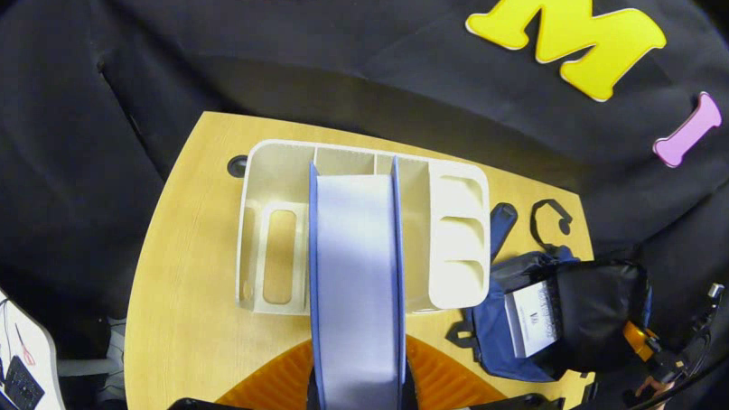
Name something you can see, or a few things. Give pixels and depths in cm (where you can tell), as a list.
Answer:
- white board (17, 333)
- black cloth wall (58, 125)
- pale wooden table (184, 323): 34.5 cm

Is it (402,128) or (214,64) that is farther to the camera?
(402,128)

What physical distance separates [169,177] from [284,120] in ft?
0.914

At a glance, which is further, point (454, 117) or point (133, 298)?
point (454, 117)

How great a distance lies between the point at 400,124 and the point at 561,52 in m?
0.369

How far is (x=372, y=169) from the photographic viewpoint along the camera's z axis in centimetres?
39.8

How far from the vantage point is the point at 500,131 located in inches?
21.31

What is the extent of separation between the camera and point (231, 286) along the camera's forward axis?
0.398 meters

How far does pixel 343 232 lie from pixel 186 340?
1.366 ft

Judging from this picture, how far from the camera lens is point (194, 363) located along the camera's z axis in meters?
0.319

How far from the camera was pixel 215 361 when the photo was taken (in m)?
0.331

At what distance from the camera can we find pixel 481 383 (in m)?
0.081

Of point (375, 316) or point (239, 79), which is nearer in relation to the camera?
point (375, 316)

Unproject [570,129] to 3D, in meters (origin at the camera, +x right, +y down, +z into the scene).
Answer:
(0.444, -0.192, 0.482)

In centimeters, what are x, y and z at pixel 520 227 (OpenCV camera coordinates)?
(37.3, 5.6, 61.0)

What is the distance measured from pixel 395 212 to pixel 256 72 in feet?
1.642

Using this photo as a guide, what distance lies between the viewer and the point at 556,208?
67.4 centimetres

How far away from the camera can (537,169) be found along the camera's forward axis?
0.643 meters
